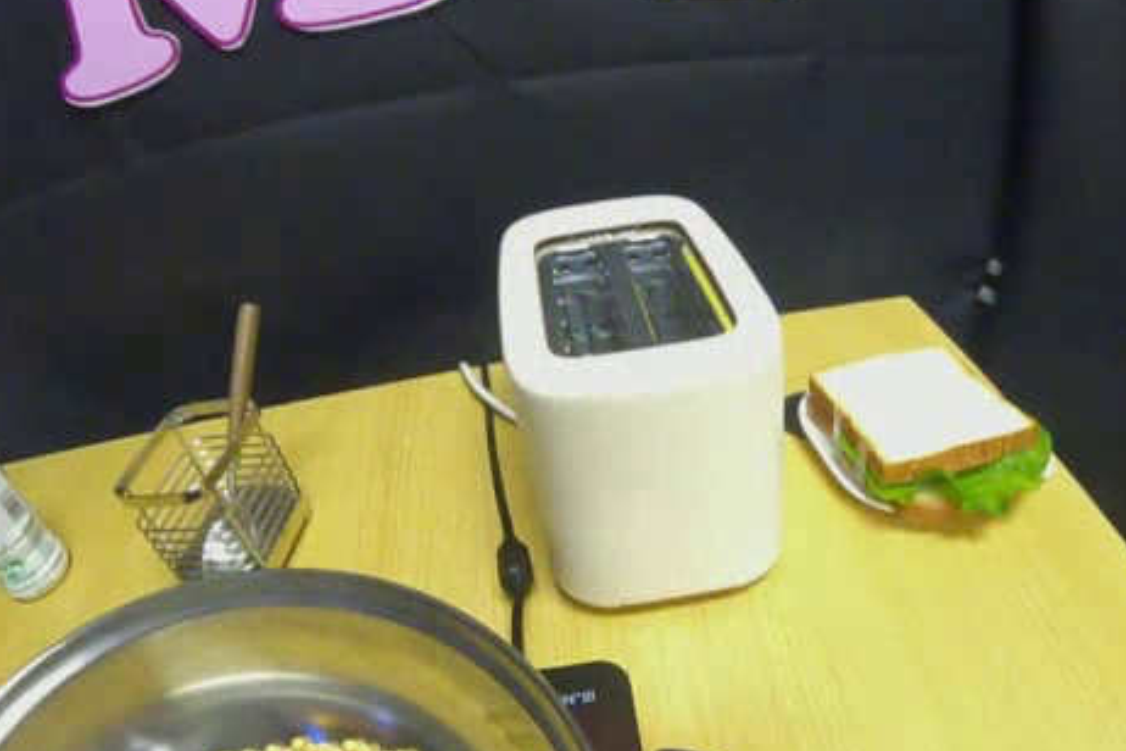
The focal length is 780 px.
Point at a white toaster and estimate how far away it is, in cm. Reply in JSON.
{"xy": [634, 306], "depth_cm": 37.9}
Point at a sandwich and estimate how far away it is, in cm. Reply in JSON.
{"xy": [949, 452], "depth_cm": 38.7}
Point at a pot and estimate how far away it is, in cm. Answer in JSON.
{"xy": [254, 659], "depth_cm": 30.5}
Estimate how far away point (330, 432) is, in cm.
62.8
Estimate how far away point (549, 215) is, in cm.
49.0
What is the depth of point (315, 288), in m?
0.73
